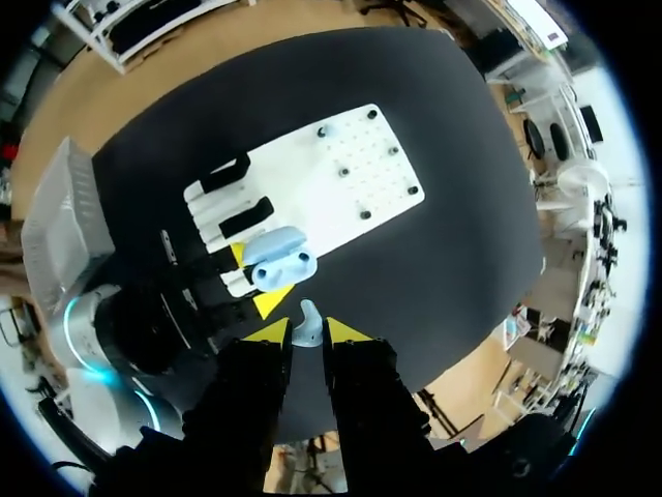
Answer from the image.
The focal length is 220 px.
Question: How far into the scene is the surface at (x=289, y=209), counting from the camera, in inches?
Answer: It's about 10.4 in away.

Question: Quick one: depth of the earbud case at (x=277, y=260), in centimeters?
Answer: 15.7 cm or so.

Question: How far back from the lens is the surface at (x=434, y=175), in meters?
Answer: 0.290 m from the camera.

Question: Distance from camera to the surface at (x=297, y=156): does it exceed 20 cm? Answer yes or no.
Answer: Yes

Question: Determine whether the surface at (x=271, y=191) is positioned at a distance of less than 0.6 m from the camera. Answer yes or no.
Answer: Yes

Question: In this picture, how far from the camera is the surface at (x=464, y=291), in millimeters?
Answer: 309 mm or so.

